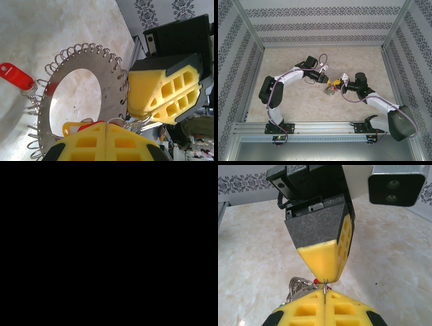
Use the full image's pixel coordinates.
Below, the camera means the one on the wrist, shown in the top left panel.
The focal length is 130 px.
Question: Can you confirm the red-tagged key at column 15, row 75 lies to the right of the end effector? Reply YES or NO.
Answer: NO

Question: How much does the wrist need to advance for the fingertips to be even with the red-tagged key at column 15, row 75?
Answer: 0.096 m along the approach axis.

